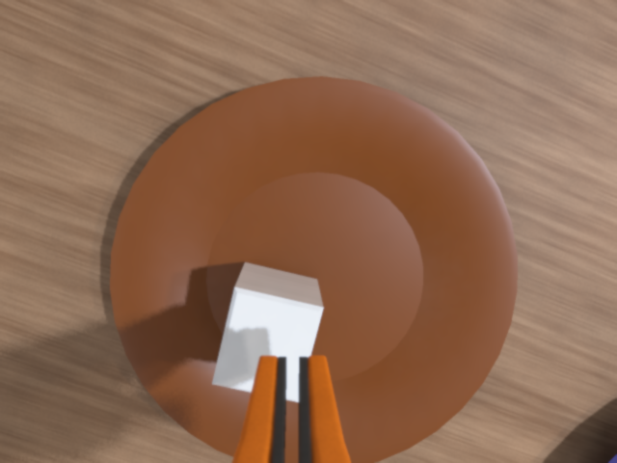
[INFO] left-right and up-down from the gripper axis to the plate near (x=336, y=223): right by 18 millimetres, then up by 23 millimetres
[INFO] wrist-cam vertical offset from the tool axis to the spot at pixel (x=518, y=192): up by 33 millimetres
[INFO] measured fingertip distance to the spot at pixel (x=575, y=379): 150 millimetres
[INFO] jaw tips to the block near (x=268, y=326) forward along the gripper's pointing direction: 27 millimetres
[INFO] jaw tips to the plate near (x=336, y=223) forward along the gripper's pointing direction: 70 millimetres
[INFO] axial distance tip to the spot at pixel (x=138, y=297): 55 millimetres
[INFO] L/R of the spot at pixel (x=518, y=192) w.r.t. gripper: right
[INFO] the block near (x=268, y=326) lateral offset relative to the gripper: left by 8 millimetres
